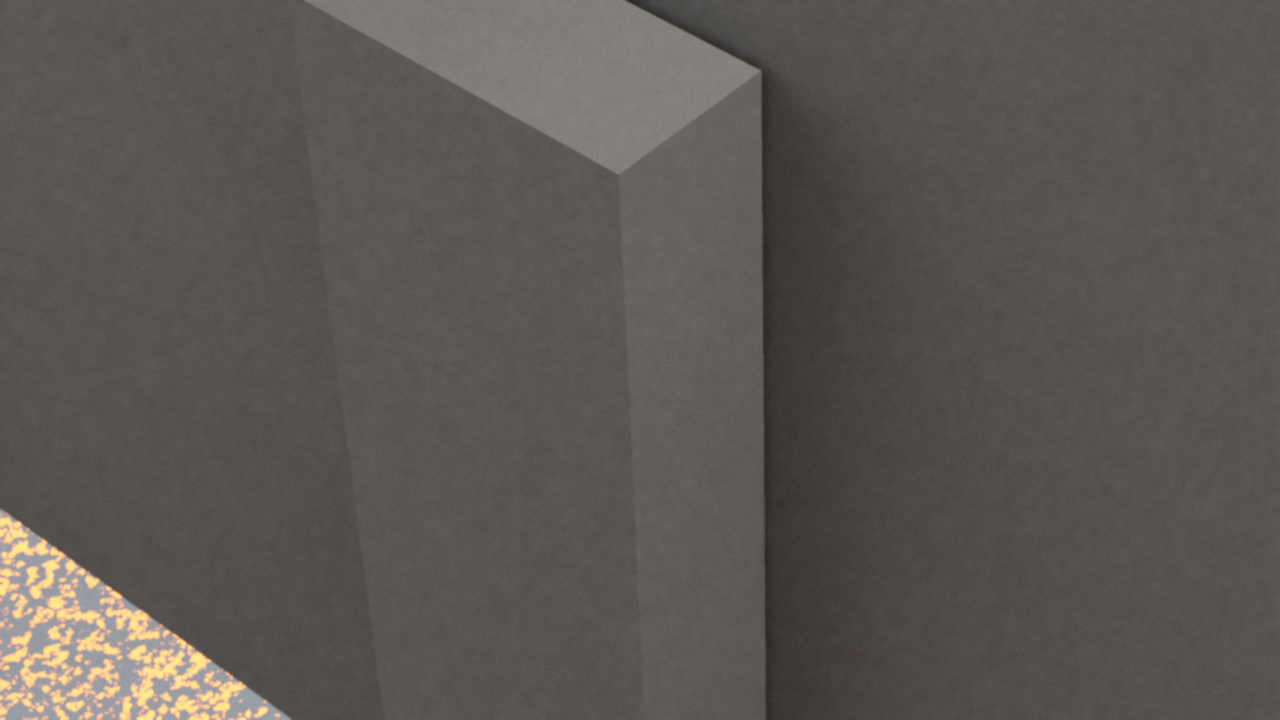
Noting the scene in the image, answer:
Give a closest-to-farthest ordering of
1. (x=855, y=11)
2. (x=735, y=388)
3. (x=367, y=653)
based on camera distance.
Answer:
(x=855, y=11) → (x=735, y=388) → (x=367, y=653)

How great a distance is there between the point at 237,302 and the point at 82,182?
37mm

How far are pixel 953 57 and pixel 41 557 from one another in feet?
1.318

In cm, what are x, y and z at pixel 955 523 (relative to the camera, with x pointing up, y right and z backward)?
(-2.1, 4.0, -39.8)

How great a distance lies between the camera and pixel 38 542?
0.710 meters

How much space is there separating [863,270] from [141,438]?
205 millimetres

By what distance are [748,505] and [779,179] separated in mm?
54

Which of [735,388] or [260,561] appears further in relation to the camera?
[260,561]

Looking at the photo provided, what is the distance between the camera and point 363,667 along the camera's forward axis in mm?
539

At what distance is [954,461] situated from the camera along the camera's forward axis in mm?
391

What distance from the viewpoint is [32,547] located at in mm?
709

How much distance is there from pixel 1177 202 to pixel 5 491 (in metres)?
0.326

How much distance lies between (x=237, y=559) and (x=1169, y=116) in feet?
0.851

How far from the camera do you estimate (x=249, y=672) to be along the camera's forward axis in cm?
57.3

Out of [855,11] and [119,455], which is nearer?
[855,11]

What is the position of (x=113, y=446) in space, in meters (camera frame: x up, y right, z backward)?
(-0.015, -0.093, -0.561)

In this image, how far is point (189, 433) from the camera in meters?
0.537

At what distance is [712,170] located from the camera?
37.5 centimetres

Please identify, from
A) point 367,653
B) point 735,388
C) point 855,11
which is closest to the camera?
point 855,11

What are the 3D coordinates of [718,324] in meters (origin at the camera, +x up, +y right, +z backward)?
(0.004, 0.010, -0.392)

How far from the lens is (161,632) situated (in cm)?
68.9

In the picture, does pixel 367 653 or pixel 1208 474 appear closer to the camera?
pixel 1208 474

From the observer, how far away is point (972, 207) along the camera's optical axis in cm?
36.2
